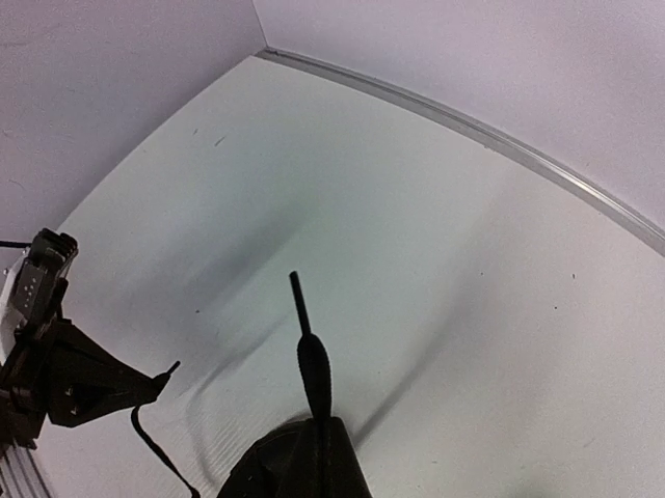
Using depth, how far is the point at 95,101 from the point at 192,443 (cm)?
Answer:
Estimated: 51.6 centimetres.
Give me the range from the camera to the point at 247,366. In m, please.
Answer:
It's 0.332 metres away.
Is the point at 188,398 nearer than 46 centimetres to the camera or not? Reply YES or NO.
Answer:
YES
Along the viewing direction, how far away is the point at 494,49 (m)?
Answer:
Maybe 0.345 metres.
